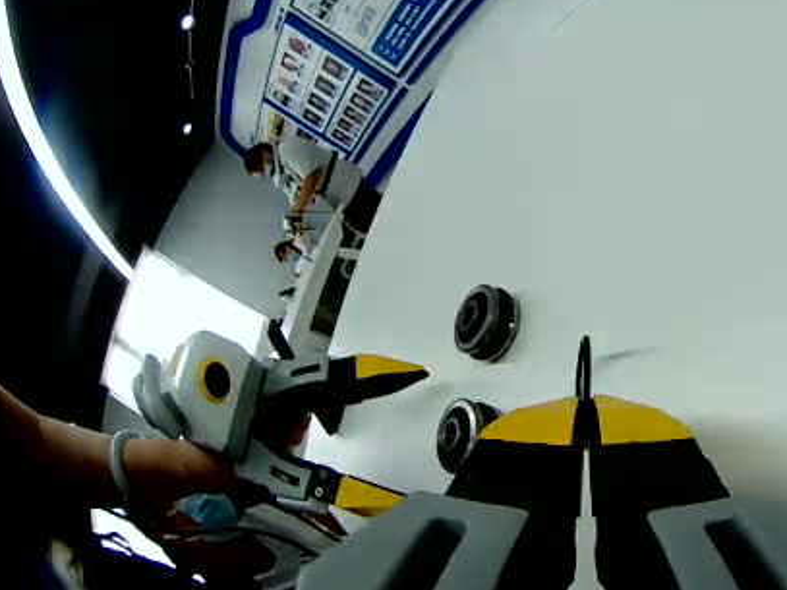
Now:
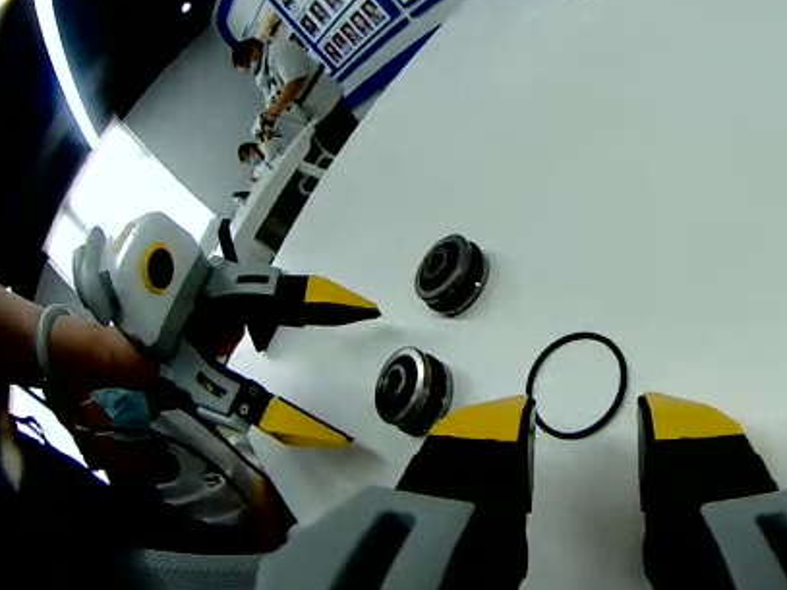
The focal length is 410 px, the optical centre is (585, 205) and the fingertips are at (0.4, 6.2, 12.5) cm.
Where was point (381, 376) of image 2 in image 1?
[439, 432]
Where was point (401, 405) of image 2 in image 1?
[460, 454]
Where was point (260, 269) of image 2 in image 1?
[310, 360]
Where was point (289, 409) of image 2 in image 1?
[360, 484]
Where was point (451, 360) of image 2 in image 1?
[499, 402]
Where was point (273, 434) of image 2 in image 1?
[351, 509]
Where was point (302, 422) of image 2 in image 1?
[375, 494]
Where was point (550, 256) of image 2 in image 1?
[570, 284]
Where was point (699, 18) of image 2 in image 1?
[663, 13]
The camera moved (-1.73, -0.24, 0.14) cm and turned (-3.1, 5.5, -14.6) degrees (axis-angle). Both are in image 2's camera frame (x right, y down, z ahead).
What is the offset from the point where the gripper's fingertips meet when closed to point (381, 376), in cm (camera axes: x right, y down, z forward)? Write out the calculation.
Same point in image 1: (439, 432)
Lens distortion: too large to triangulate
Estimated depth ≈ 17.5 cm
Right of the camera ≈ -10.3 cm
Down from the camera ≈ 8.6 cm
Offset = (right, down, depth) - fingertips = (-10.3, 8.6, 17.5) - (0.4, 6.2, 12.5) = (-10.7, 2.4, 5.0) cm
If I closed now, would that point be between the fingertips? no
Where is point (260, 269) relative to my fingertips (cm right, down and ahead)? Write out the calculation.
Same point in image 1: (310, 360)
Lens distortion: too large to triangulate
Estimated depth ≈ 20.1 cm
Right of the camera ≈ -21.1 cm
Down from the camera ≈ 4.2 cm
Offset = (right, down, depth) - fingertips = (-21.1, 4.2, 20.1) - (0.4, 6.2, 12.5) = (-21.5, -2.0, 7.6) cm
If I closed now, would that point be between the fingertips? no
